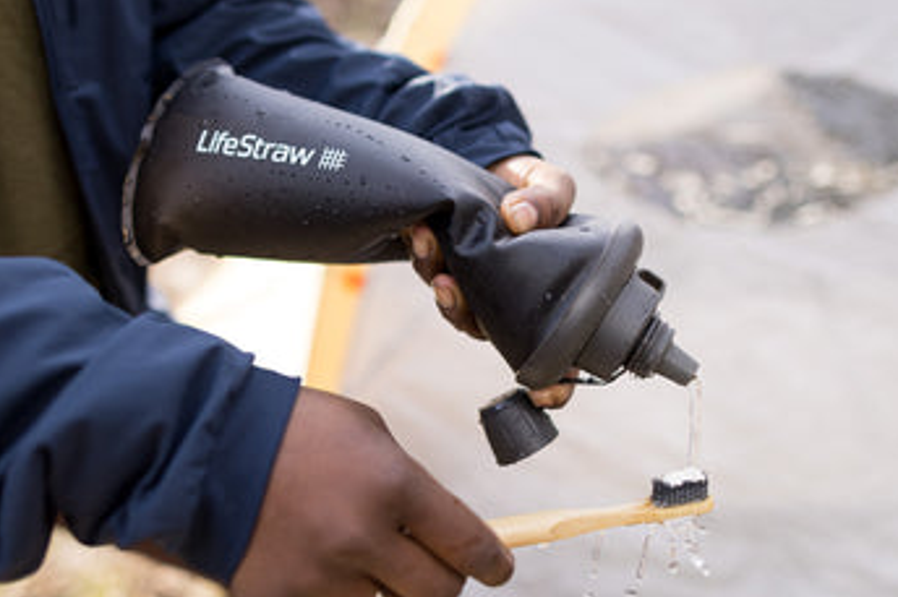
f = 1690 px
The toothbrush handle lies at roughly 0.827 metres from the camera.
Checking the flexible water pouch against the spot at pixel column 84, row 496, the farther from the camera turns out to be the flexible water pouch.
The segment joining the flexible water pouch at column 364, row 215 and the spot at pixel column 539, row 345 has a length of 0.108 metres.
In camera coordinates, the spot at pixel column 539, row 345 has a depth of 0.784 metres.
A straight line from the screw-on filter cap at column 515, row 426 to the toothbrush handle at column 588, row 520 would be 0.059 metres long.
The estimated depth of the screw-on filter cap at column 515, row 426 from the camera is 0.821 metres.
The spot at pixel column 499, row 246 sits 0.789 metres from the camera.
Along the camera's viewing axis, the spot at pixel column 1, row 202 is 0.924 metres out.
